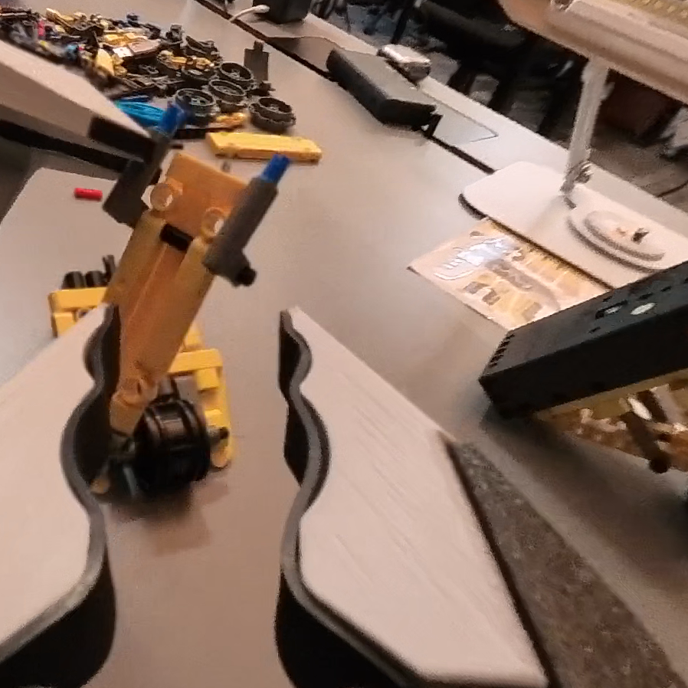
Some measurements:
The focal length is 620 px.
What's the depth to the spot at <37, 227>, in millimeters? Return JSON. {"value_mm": 299}
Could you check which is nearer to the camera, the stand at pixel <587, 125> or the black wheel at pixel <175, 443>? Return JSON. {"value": "black wheel"}
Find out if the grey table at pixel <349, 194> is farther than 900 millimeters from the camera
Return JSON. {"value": false}
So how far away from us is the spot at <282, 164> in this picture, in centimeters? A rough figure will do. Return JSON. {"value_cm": 15}
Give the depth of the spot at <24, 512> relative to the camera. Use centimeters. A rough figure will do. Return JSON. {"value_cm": 7}
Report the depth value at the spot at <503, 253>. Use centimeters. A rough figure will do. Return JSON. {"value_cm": 47}
